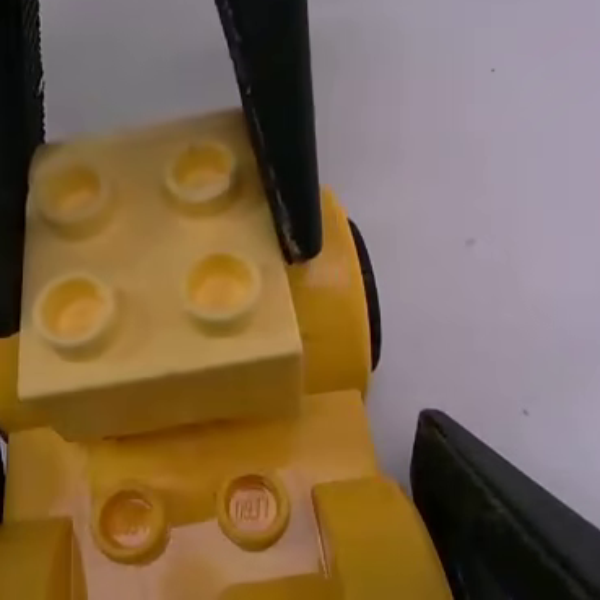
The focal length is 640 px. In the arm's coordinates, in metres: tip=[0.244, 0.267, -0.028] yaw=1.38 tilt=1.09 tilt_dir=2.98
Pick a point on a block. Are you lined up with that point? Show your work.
Block: pixel (160, 324)
Going straight down, the gripper lands at: (211, 451)
Error right in the picture ≈ -0.004 m
Error up in the picture ≈ 0.006 m
Picture right, in the arm's axes = (cos(yaw), sin(yaw)) = (cos(1.38), sin(1.38)) = (0.190, 0.982)
Picture up, in the arm's axes = (-sin(yaw), cos(yaw)) = (-0.982, 0.190)
Move = error right × picture right + error up × picture up = -0.004 × (0.190, 0.982) + 0.006 × (-0.982, 0.190) = (-0.007, -0.003) m
Target = tip + move = (0.244, 0.267) + (-0.007, -0.003) = (0.237, 0.264) m
Distance to move = √((-0.007)² + (-0.003)²) = 0.008 m
Lined up (within 0.02 m)? 0.008 < 0.02, so yes
